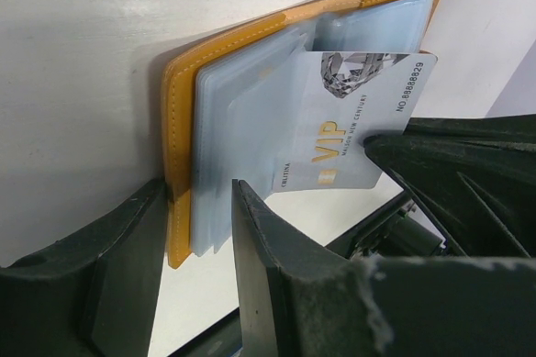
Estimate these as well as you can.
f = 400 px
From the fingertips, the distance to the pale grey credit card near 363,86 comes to 7.9 centimeters.
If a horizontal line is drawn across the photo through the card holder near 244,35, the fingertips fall below it.
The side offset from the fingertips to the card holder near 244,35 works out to 1.5 centimeters to the right.
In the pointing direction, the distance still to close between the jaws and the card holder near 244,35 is 2.9 centimeters.
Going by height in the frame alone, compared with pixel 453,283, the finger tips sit higher.
